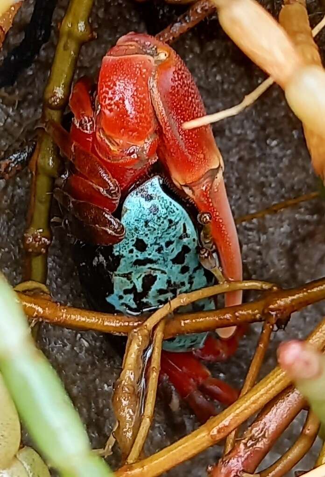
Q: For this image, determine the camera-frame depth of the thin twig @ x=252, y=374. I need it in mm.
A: 103 mm
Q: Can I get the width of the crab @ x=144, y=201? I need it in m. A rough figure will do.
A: 0.02 m
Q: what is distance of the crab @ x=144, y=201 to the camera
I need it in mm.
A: 115 mm
